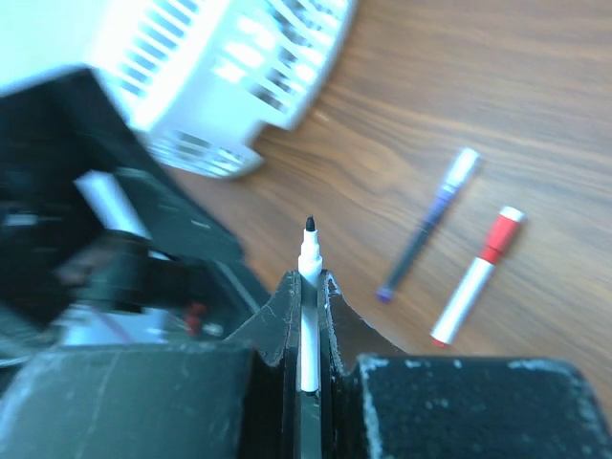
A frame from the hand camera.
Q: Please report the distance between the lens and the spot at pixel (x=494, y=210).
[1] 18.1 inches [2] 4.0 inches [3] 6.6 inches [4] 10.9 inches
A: 4
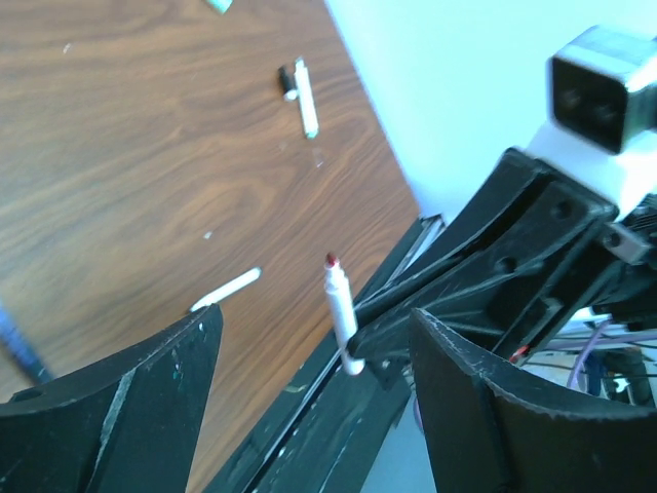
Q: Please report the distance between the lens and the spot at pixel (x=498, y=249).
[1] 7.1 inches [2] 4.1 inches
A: 1
